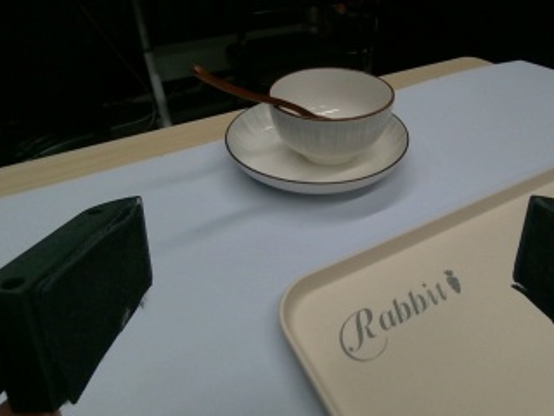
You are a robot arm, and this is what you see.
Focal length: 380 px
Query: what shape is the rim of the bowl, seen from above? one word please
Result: round
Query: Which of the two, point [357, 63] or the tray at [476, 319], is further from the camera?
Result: point [357, 63]
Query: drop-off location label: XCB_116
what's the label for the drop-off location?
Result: the drop-off location label is XCB_116.
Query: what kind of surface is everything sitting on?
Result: a table with a pale bluish-white covering
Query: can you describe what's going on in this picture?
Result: a pale bowl with a brown spoon in it sits on a matching dark-rimmed plate. a beige tray with decorative lettering is in front of it, and dark gripper fingers show at the left and right edges. the background is mostly dark.
